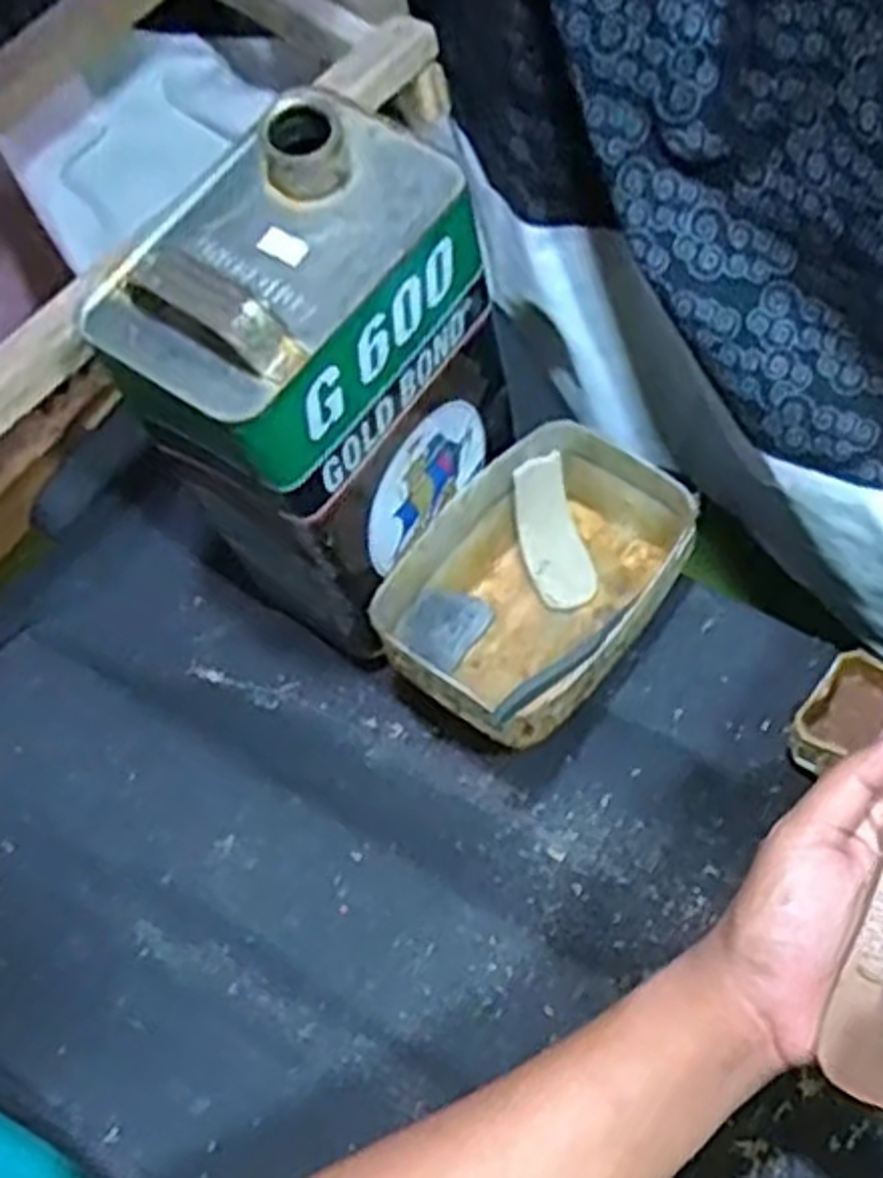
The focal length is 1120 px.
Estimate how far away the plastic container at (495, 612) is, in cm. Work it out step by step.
Endpoints: (632, 456), (436, 702)
Actual size: about 18.4 cm
Size in the image = sqrt((632 - 436)^2 + (702 - 456)^2) = 315 px
Distance = focal length * actual size / size in the image = 1120 * 18.4 / 315 = 65.4 cm
